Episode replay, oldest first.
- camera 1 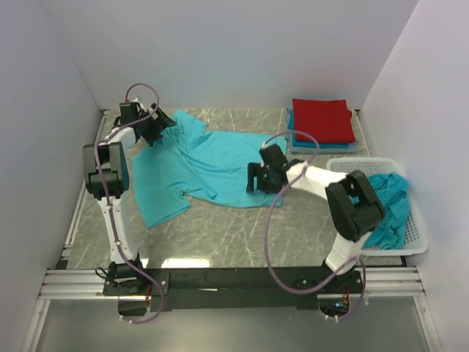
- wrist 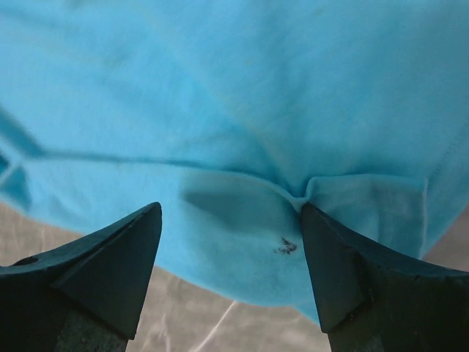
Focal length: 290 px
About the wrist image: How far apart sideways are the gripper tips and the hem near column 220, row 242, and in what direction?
Left by 6 millimetres
